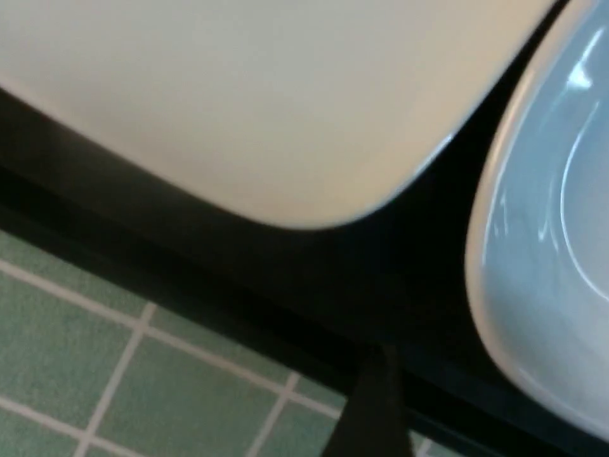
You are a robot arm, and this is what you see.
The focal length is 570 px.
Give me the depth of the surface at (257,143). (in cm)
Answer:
Around 15.0 centimeters.
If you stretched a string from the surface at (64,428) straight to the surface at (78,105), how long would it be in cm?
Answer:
9.8 centimeters
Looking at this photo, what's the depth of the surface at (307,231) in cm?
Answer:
16.5 centimeters.
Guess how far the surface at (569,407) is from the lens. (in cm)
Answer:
I'd say 15.3 centimeters.
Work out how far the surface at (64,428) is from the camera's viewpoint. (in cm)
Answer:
Depth: 17.7 centimeters.
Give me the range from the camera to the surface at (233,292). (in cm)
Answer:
That's 16.5 centimeters.
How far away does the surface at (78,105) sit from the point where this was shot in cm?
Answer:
About 14.4 centimeters from the camera.
